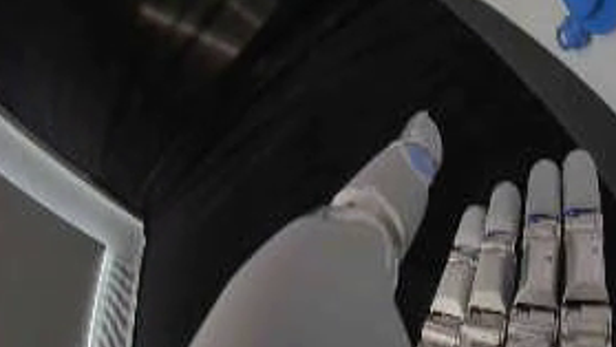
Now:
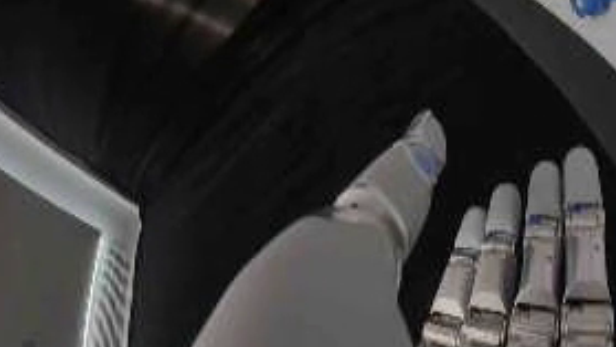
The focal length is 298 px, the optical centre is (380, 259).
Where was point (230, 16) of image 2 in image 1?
[236, 37]
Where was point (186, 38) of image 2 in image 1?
[192, 57]
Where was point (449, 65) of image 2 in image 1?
[448, 87]
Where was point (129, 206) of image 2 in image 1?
[133, 221]
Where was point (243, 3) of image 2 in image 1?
[249, 25]
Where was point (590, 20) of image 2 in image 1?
[574, 53]
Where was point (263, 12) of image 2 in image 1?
[268, 34]
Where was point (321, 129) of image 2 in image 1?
[324, 149]
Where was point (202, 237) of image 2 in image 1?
[206, 254]
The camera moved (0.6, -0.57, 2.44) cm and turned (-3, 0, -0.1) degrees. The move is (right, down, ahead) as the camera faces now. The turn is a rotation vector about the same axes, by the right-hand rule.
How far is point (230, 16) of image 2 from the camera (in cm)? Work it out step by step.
Same point in image 1: (236, 37)
Lens distortion: too large to triangulate
Depth by eye ≈ 106.2 cm
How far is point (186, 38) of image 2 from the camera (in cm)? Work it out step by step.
Same point in image 1: (192, 57)
Lens distortion: too large to triangulate
Depth by eye ≈ 102.8 cm
